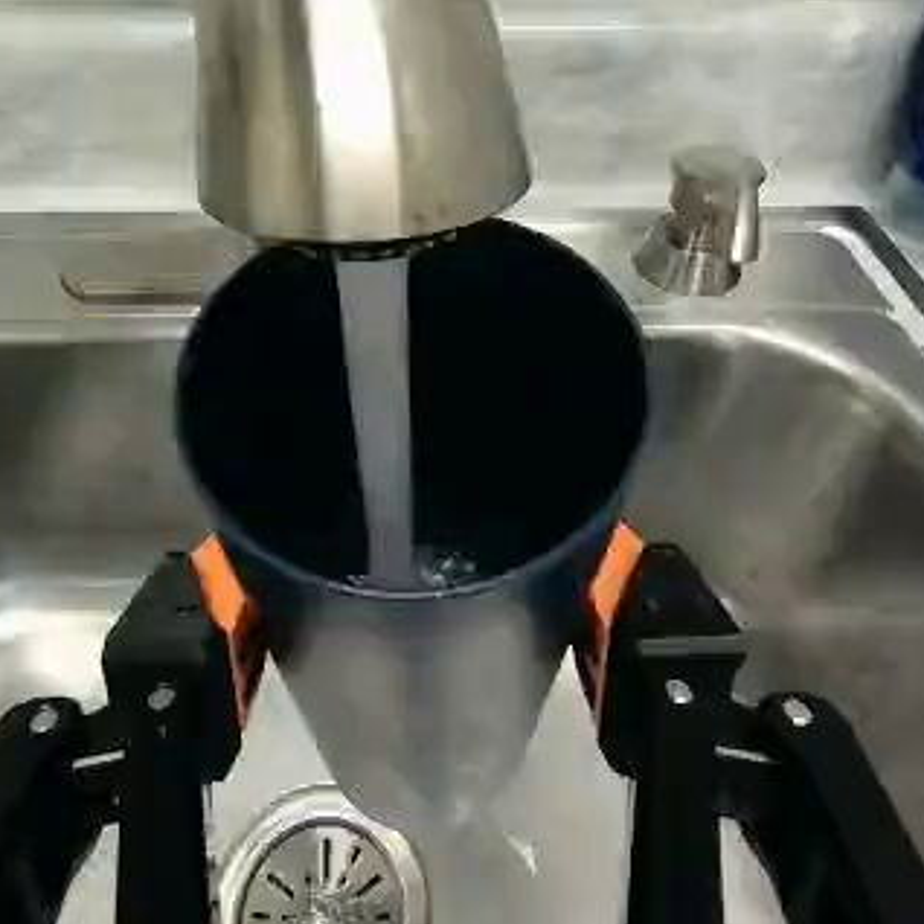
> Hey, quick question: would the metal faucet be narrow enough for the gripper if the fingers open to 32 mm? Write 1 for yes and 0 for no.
0
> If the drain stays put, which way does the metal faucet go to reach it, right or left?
left
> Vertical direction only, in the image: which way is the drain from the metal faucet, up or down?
down
